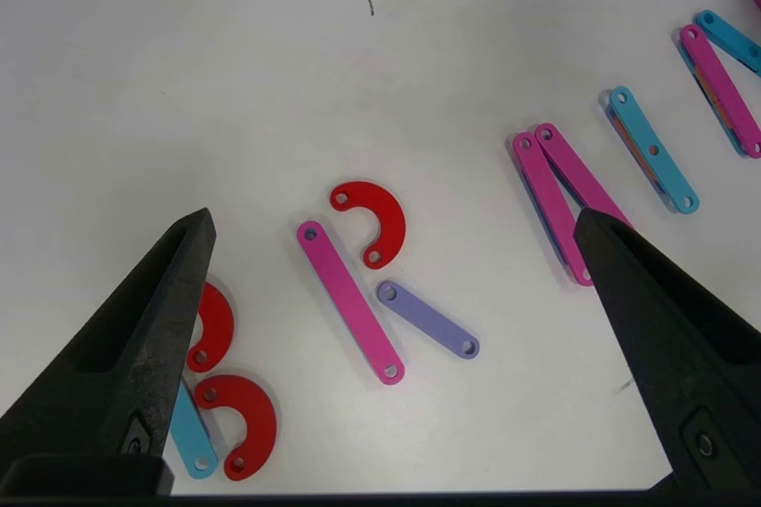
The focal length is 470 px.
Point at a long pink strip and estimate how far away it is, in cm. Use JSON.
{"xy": [728, 100], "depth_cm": 39.5}
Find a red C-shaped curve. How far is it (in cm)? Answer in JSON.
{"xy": [358, 193], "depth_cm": 35.4}
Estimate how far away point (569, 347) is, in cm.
36.0
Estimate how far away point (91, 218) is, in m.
0.333
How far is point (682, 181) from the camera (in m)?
0.378
